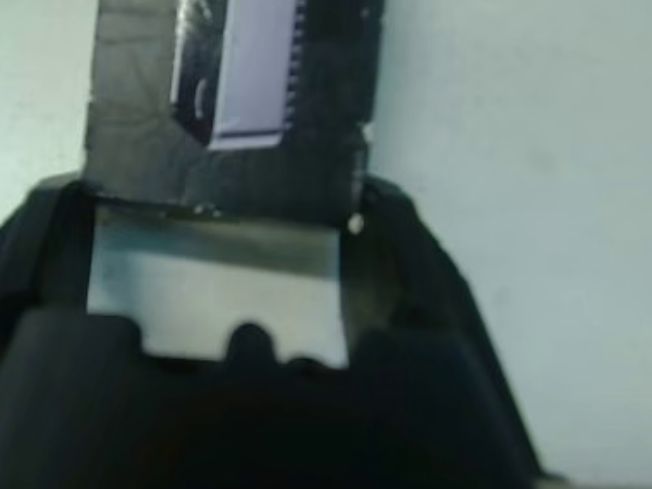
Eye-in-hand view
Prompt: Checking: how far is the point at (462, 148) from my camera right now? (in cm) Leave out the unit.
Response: 14.5

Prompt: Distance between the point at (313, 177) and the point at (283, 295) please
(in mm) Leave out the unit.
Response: 40

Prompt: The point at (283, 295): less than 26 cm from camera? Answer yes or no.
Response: yes

